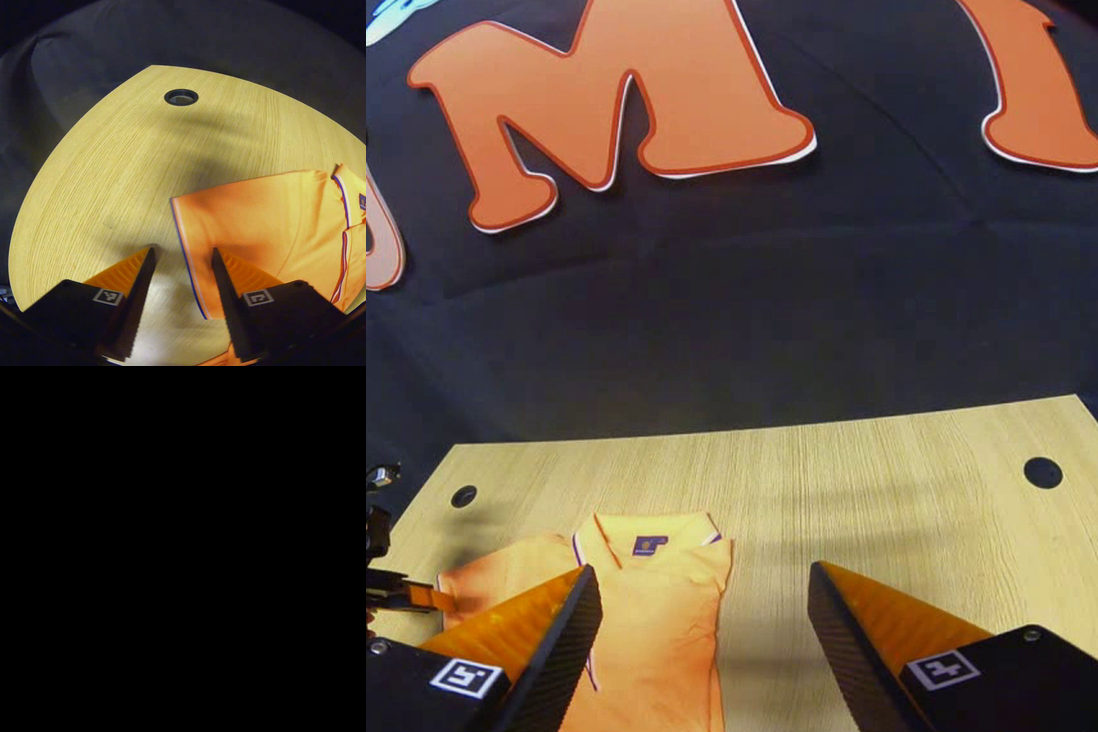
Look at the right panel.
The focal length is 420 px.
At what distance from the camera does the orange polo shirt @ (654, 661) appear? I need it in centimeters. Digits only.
27.1

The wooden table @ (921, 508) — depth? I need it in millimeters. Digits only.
388

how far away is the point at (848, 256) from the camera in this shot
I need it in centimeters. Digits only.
37.4

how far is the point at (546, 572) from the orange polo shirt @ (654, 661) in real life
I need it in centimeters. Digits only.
19.2

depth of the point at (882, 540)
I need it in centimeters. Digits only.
36.6

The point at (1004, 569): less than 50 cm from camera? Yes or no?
yes

